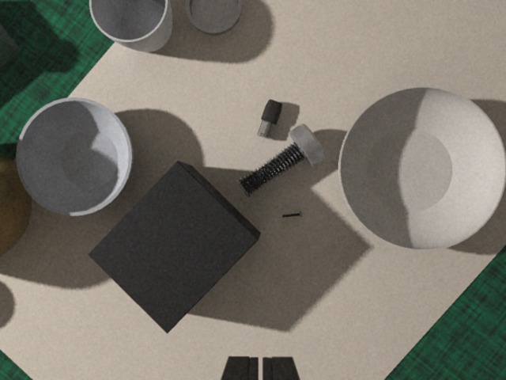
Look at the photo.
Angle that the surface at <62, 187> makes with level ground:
43°
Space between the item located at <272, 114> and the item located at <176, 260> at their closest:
64 mm
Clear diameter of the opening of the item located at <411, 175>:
136 mm
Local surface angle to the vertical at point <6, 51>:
0°
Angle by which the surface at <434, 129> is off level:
27°
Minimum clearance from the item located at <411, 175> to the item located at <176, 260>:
79 mm
